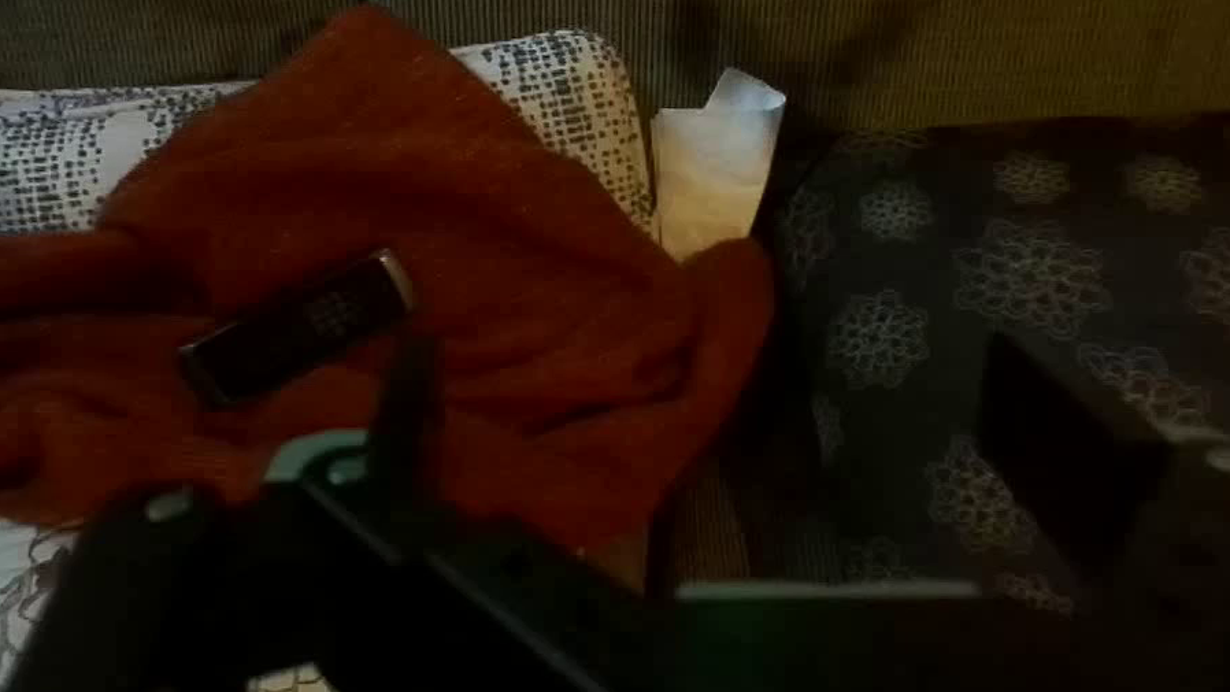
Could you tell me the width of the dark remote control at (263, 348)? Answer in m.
To fit around the dark remote control at (263, 348), the fingers should spread 0.051 meters.
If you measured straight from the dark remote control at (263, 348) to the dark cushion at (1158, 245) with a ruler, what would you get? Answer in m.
A string stretched from the dark remote control at (263, 348) to the dark cushion at (1158, 245) would measure 0.616 meters.
